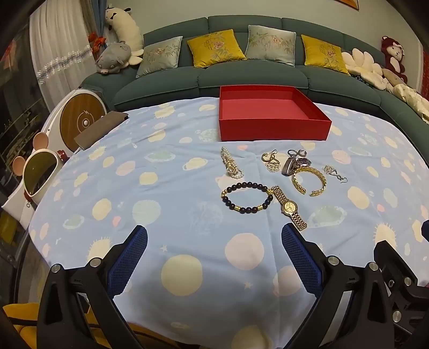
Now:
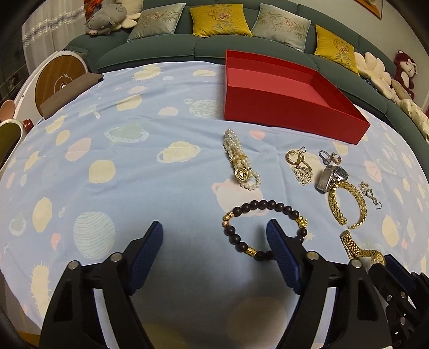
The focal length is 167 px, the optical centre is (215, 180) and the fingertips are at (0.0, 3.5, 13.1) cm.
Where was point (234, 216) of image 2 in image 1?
[228, 192]
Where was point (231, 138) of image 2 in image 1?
[224, 151]
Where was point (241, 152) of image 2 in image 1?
[231, 158]
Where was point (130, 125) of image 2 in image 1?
[161, 151]
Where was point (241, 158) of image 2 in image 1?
[230, 161]
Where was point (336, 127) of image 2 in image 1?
[305, 131]
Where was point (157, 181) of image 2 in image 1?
[184, 180]
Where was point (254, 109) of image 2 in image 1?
[238, 132]
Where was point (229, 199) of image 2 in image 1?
[225, 184]
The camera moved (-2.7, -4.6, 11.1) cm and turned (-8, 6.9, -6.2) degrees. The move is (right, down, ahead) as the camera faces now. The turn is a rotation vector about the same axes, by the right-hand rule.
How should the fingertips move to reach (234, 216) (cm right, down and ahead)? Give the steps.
Match in image 1: (228, 192)
Lens distortion: small
Corrected for the turn = (228, 192) rotated by (8, -6.9, 6.2) degrees = (208, 169)
Disparity in y = 169 - 216 = -47 px
Pixels from centre = 169 - 180 = -11 px
Depth = (focal length * move down - pixels from centre * move ahead) / disparity = (167 * (-4.6) - (-11) * 11.1) / (-47) = (-768.2 - (-122.1)) / (-47) = -646.1 / (-47) = 13.7 cm
Right of the camera = (x - centre x) * depth / focal length = (234 - 215) * 13.7 / 167 = 1.6 cm
Down from the camera = (y - centre y) * depth / focal length = (216 - 180) * 13.7 / 167 = 3.0 cm
From the fingertips = (right, down, depth) - fingertips = (1.6, 3.0, 13.7) - (0.0, 3.5, 13.1) = (1.6, -0.5, 0.6) cm
Is that point where the fingertips would close? maybe
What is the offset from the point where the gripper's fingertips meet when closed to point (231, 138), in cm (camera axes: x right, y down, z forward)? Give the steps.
Match in image 1: (224, 151)
Lens distortion: small
Corrected for the turn = (224, 151) rotated by (8, -6.9, 6.2) degrees = (208, 126)
Disparity in x = 208 - 231 = -23 px
Pixels from centre = 208 - 215 = -7 px
Depth = (focal length * move right - pixels from centre * move ahead) / disparity = (167 * (-2.7) - (-7) * 11.1) / (-23) = (-450.9 - (-77.7)) / (-23) = -373.2 / (-23) = 16.2 cm
Right of the camera = (x - centre x) * depth / focal length = (231 - 215) * 16.2 / 167 = 1.6 cm
Down from the camera = (y - centre y) * depth / focal length = (138 - 180) * 16.2 / 167 = -4.1 cm
From the fingertips = (right, down, depth) - fingertips = (1.6, -4.1, 16.2) - (0.0, 3.5, 13.1) = (1.6, -7.6, 3.1) cm
Is that point where the fingertips would close? no
